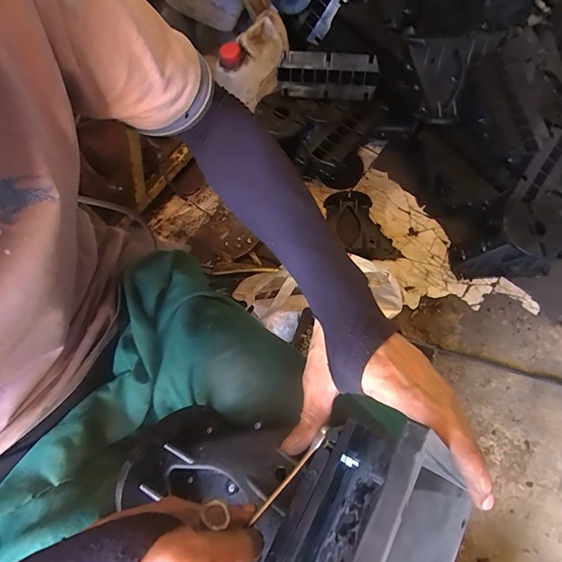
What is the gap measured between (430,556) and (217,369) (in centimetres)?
23.3

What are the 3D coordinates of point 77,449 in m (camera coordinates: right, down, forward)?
(-0.200, 0.166, 0.365)

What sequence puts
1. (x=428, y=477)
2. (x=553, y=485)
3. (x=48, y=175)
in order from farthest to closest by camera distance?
(x=553, y=485), (x=428, y=477), (x=48, y=175)

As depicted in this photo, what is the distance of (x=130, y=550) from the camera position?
0.608 feet

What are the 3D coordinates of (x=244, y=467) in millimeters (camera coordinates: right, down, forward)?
(-29, 148, 295)

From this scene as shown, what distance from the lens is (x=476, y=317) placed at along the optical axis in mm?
805

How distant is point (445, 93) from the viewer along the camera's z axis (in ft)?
2.444

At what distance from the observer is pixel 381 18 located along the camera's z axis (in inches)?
32.85

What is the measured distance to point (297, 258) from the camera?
31.0 centimetres

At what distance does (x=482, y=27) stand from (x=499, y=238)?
16.17 inches

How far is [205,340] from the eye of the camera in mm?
381

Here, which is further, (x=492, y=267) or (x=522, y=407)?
(x=492, y=267)

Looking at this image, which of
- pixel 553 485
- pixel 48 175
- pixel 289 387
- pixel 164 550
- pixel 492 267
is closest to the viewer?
pixel 164 550

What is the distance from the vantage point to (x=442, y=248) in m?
0.866

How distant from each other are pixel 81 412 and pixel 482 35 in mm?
914

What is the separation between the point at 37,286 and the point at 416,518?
34.4cm

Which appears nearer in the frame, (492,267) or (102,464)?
(102,464)

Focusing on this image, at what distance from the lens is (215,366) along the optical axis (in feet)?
1.204

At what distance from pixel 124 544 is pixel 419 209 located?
0.884 m

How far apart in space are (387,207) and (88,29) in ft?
2.525

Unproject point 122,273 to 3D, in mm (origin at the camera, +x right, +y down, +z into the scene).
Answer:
(-180, -9, 420)

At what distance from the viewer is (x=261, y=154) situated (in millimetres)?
346

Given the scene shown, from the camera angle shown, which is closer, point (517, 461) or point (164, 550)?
point (164, 550)
